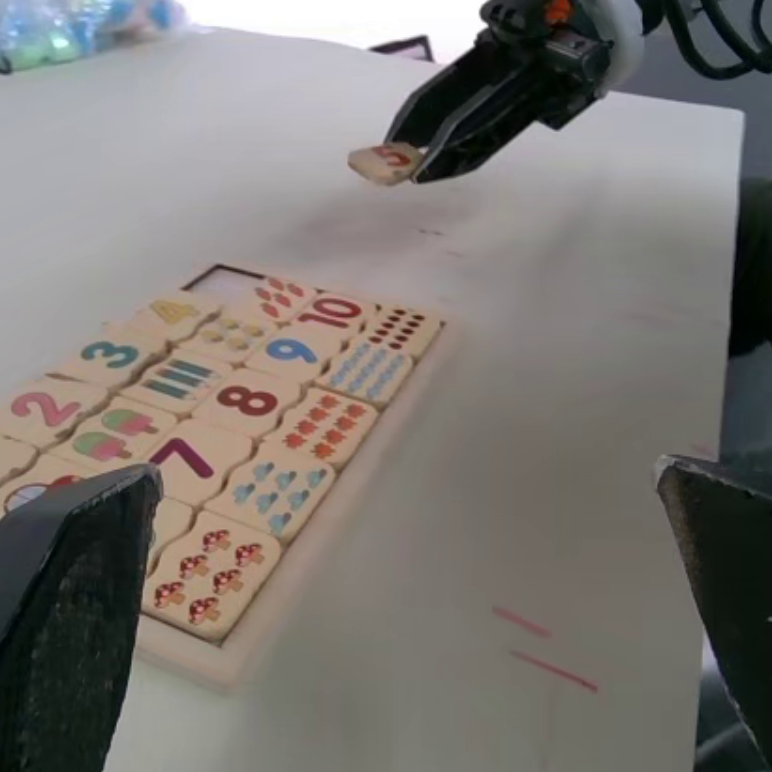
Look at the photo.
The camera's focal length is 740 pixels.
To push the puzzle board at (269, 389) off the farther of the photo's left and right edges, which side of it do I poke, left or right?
left
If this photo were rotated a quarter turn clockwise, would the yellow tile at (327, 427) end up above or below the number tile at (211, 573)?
below
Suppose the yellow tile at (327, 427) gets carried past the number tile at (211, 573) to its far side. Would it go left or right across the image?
left
